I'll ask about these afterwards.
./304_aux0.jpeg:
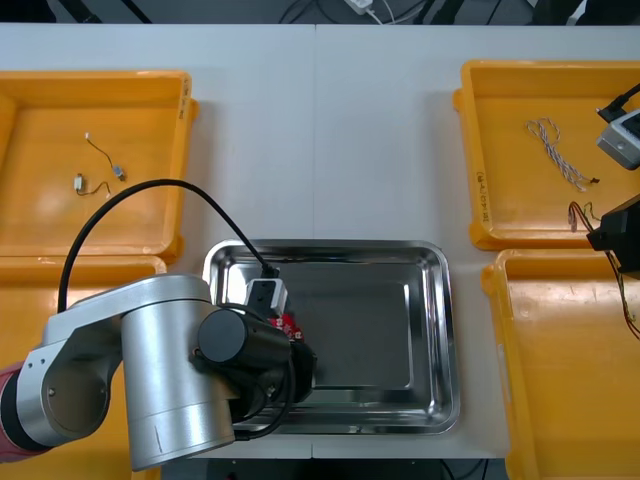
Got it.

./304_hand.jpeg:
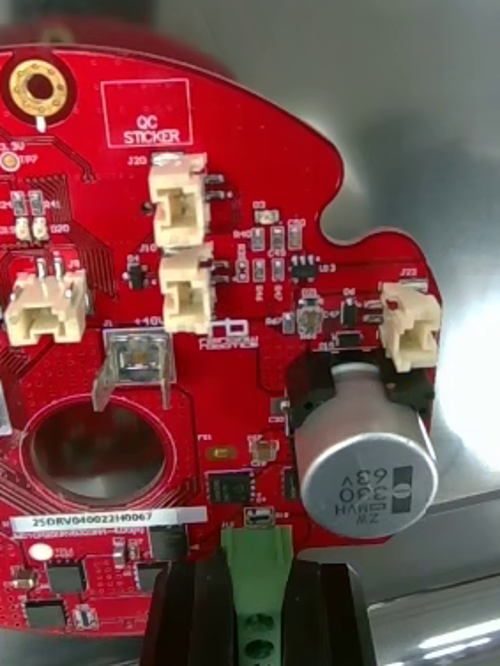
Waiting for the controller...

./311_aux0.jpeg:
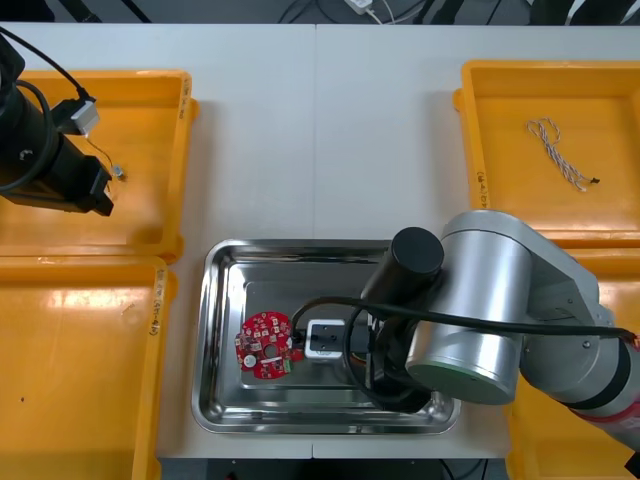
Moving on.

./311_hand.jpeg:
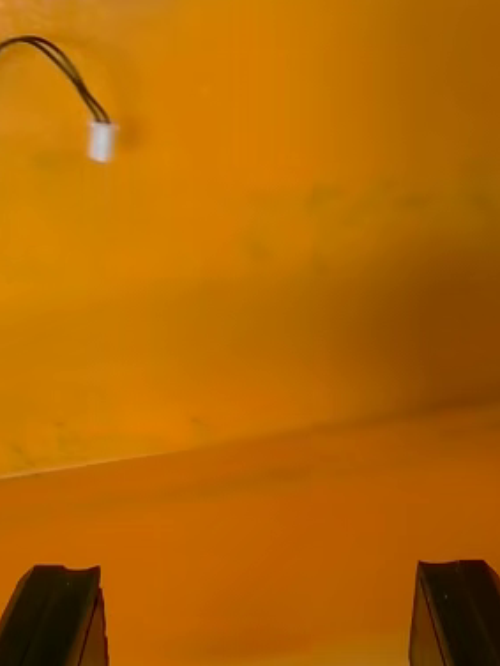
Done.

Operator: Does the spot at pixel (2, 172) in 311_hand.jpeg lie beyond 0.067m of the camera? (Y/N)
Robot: Y.
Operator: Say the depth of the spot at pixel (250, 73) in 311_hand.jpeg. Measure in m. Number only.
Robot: 0.150
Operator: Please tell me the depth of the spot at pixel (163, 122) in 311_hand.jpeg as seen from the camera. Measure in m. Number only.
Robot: 0.155
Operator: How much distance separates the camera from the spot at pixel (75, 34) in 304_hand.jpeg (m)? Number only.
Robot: 0.095
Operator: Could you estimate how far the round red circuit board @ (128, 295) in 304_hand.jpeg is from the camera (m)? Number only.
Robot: 0.094
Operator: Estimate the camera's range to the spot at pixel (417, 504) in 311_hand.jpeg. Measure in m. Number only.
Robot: 0.175
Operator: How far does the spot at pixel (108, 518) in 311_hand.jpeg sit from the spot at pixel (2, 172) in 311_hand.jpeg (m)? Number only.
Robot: 0.093
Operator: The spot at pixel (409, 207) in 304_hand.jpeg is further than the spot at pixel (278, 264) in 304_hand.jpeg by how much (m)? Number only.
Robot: 0.024
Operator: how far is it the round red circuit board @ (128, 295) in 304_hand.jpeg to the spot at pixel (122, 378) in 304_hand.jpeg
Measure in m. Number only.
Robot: 0.012
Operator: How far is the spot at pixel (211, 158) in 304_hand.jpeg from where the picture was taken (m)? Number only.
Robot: 0.086
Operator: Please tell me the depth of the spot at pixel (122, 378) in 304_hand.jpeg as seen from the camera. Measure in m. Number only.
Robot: 0.099
